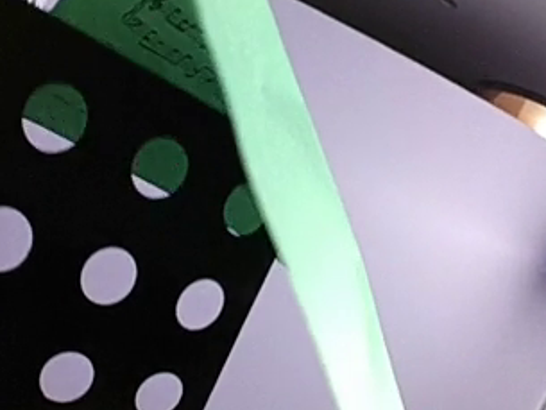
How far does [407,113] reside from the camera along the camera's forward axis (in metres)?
0.874

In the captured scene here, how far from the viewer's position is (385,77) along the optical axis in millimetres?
878

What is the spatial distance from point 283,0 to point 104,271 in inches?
29.98

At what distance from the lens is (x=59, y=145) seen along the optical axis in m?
0.189

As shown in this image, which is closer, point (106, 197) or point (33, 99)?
point (33, 99)

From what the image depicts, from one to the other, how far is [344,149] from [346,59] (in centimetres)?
13.4

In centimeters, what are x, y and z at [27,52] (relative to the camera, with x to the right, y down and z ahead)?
(-7.6, -4.6, 17.3)

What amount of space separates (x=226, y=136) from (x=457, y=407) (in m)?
0.779

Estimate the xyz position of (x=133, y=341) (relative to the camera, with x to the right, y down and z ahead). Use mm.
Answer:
(-54, 51, 227)

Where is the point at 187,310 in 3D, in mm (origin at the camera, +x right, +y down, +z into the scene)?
(-34, 41, 237)

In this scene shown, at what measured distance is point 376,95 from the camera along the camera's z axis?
2.884 ft

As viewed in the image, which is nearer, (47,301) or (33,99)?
(33,99)

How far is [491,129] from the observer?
0.861 metres

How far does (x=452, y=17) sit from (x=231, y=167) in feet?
10.918

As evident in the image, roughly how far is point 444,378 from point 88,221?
0.780 m

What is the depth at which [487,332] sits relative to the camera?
0.861m

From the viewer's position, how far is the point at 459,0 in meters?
2.984

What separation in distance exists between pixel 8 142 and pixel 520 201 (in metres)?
0.813

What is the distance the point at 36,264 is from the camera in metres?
0.196

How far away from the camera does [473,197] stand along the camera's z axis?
863 millimetres
